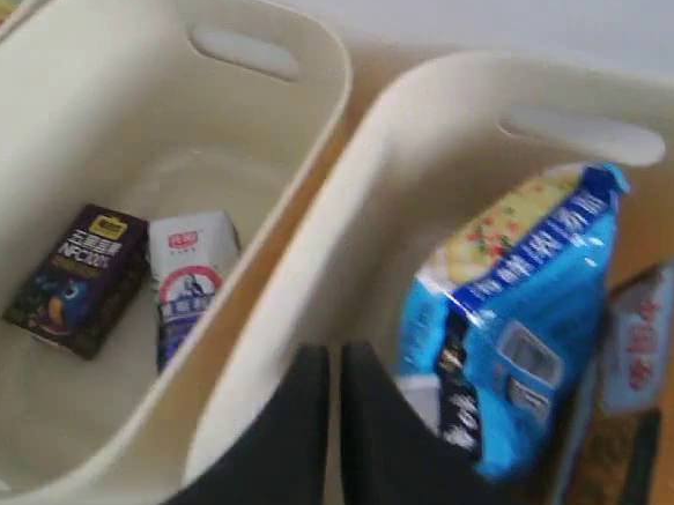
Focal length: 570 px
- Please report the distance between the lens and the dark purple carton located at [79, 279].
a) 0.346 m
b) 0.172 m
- a)
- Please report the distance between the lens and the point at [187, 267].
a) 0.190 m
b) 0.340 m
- b)
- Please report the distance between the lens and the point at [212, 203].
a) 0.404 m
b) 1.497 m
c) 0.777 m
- a)
